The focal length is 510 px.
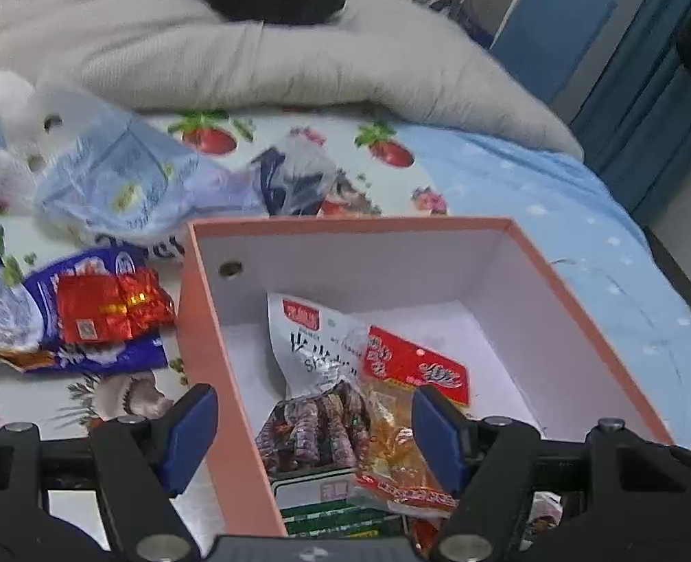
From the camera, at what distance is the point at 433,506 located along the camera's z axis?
31.3cm

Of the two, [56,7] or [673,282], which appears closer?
[56,7]

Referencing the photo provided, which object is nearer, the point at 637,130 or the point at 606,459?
the point at 606,459

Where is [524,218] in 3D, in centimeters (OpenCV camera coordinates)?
(26.3, -9.1, 71.8)

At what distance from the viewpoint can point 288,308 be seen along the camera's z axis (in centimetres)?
40.0

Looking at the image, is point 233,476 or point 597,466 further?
point 233,476

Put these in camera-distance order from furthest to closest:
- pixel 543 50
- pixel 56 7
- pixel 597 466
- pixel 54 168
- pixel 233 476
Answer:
pixel 543 50 → pixel 56 7 → pixel 54 168 → pixel 233 476 → pixel 597 466

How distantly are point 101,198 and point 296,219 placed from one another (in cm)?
21.4

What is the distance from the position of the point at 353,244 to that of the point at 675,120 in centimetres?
212.6

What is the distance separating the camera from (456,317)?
522 mm

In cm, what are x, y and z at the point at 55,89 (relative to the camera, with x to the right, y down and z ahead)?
(-27.9, -18.6, 41.6)

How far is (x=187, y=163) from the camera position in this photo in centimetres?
50.4

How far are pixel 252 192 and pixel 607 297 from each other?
1.684 feet

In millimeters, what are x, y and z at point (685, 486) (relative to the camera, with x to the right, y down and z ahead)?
(59, 35, 69)

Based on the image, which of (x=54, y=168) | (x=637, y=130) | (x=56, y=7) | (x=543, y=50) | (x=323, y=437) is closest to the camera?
(x=323, y=437)

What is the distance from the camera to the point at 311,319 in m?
0.403

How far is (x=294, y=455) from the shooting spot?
312 millimetres

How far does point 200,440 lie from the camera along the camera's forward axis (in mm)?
114

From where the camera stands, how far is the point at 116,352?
37.1 cm

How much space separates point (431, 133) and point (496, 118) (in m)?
0.140

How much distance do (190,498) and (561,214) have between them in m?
0.689

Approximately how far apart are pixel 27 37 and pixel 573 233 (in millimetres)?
808

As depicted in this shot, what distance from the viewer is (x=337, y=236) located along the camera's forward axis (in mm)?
396
